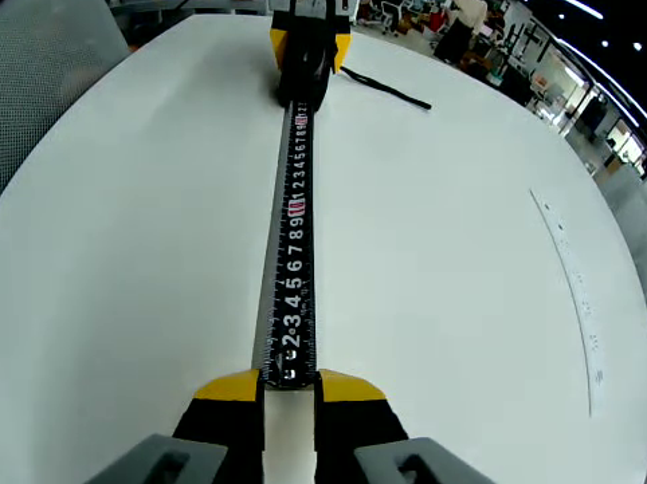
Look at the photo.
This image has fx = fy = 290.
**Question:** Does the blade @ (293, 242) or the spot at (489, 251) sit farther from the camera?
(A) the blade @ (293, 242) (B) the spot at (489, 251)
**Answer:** B

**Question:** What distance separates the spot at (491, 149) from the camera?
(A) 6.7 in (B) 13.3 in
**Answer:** B

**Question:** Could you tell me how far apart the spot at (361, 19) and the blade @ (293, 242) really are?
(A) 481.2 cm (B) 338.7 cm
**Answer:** A

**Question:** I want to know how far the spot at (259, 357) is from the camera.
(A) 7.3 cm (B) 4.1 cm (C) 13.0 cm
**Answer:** C

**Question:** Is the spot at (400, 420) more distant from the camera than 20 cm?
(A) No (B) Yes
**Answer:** A

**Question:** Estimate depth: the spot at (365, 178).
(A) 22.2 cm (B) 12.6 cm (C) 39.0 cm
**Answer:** A

